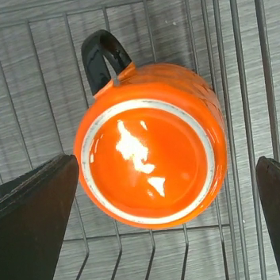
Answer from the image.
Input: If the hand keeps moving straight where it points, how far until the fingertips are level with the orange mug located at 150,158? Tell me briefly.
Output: About 0.8 centimetres along the axis.
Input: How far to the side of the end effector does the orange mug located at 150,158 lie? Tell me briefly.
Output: Just about 0.9 centimetres to the left.
